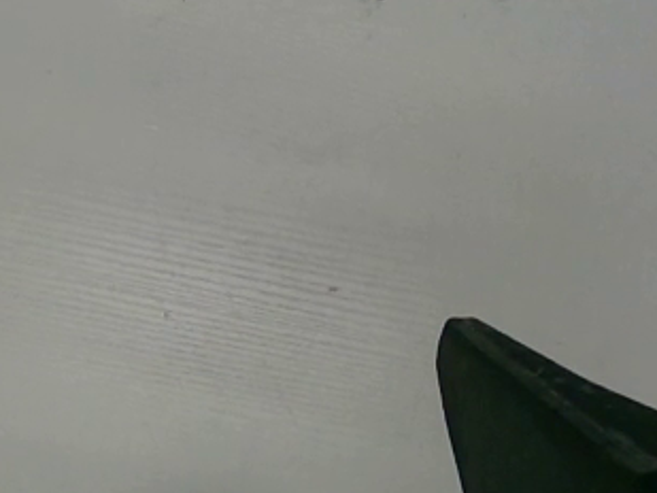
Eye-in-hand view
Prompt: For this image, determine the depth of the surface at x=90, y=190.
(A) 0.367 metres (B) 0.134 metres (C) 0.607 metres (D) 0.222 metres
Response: (A)

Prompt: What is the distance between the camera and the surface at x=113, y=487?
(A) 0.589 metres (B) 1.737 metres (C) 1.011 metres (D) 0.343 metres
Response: (D)

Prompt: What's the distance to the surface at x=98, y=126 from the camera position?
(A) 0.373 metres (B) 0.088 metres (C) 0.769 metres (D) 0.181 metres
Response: (A)

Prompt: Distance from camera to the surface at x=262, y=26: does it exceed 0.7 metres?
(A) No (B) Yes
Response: (A)

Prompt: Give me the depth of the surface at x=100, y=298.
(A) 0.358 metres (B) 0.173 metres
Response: (A)

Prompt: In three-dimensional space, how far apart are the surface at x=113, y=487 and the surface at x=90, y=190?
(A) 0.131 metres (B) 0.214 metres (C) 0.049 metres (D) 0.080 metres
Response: (A)

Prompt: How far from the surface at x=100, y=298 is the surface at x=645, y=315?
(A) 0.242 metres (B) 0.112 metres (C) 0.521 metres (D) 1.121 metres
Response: (A)

